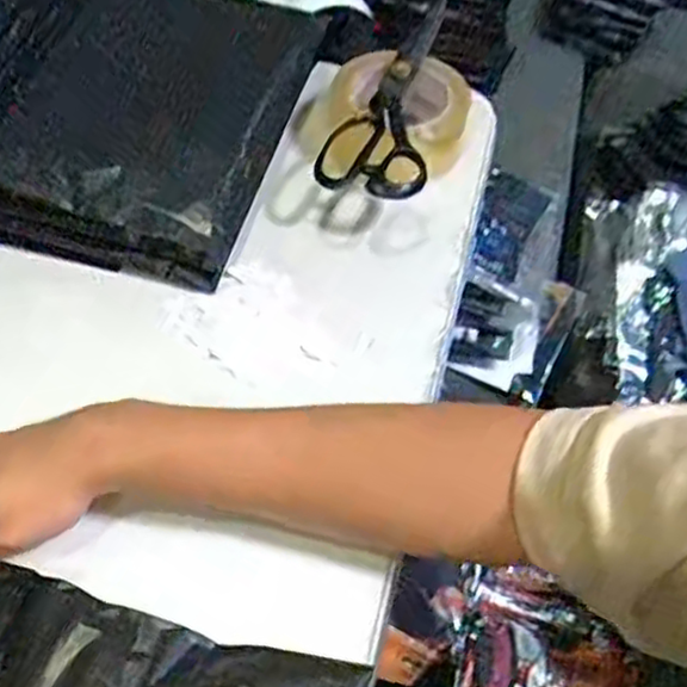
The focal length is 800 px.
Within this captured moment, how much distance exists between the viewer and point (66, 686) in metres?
0.397

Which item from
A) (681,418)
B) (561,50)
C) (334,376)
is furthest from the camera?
(561,50)

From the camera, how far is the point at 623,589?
36.2cm

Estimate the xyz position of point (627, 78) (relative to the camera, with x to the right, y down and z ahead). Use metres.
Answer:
(0.425, -0.394, 1.319)

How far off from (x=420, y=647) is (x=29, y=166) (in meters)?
0.726

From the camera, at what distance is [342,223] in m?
0.657

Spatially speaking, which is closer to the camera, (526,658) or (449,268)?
(449,268)

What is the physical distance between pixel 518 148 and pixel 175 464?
42.59 inches

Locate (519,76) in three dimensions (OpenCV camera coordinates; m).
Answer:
(0.263, -0.399, 1.313)

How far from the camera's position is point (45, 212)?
0.595 metres

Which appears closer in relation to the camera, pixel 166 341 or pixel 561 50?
pixel 166 341

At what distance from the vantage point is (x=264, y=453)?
0.442 metres

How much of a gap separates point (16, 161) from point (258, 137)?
0.180m

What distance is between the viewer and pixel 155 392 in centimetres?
57.0

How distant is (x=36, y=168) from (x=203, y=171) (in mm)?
121

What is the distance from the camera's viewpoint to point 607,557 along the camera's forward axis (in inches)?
14.25

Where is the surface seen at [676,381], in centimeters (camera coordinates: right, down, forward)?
(40.3, 5.1, 102.2)

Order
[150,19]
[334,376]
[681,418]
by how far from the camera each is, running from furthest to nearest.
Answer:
[150,19] → [334,376] → [681,418]

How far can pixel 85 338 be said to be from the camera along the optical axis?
59.2cm

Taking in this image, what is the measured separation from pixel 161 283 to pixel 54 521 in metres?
0.222

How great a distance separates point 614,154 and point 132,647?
1.200m

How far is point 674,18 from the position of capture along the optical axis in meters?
1.304

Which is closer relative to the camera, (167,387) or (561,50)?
(167,387)
